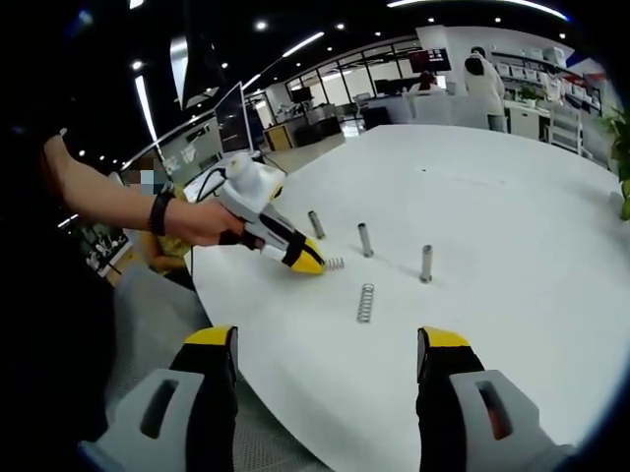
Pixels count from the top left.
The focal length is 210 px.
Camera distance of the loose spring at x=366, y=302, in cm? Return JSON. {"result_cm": 25.9}
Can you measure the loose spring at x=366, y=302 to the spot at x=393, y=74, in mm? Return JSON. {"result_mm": 6591}
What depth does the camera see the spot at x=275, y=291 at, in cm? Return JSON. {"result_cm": 32.5}
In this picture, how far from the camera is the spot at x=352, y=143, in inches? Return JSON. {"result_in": 35.1}
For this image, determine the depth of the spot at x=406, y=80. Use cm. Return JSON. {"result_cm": 388.5}
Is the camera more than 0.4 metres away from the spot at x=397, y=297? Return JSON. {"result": false}
